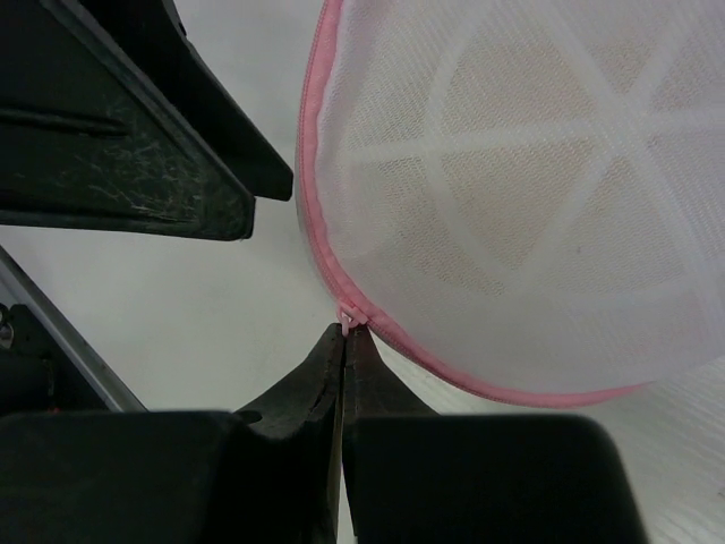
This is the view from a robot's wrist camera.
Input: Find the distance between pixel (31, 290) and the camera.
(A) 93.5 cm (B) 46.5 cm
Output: (B) 46.5 cm
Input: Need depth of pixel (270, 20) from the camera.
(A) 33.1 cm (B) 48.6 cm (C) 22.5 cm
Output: (A) 33.1 cm
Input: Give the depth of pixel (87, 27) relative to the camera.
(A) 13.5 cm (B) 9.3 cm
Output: (B) 9.3 cm
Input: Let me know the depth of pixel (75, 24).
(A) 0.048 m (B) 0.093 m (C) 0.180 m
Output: (B) 0.093 m
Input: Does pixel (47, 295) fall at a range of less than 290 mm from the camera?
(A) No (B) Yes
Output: (A) No
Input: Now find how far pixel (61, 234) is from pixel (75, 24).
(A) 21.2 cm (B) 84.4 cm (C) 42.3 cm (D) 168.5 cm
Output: (C) 42.3 cm
